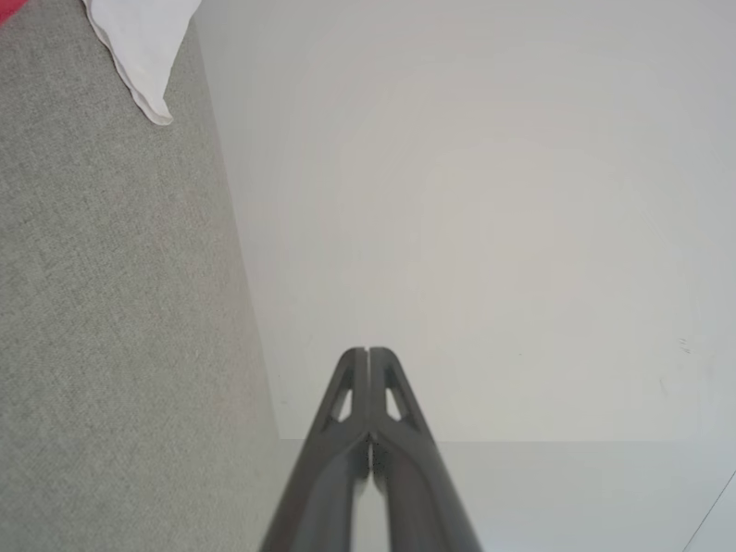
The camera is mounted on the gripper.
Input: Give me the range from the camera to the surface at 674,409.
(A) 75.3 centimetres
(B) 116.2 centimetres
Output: A
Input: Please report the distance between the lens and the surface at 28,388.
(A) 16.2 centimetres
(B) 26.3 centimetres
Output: A
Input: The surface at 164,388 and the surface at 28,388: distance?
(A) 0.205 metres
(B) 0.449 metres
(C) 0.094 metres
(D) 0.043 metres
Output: C
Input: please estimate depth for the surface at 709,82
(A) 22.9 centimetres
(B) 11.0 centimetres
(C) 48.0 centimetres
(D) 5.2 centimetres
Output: C
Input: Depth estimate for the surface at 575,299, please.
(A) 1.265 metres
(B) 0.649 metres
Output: B
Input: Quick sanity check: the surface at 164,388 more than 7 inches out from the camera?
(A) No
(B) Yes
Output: B
